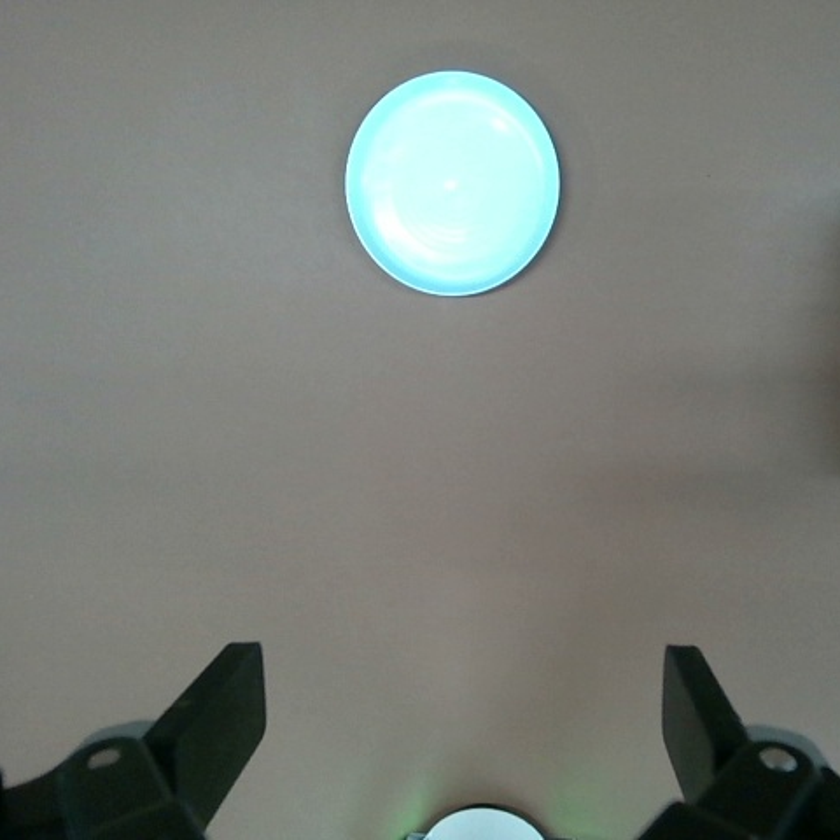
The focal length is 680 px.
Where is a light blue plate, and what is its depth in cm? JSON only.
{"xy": [452, 174], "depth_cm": 59.0}
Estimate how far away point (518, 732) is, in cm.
70.3
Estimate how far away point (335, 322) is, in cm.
62.7
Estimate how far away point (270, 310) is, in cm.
62.8
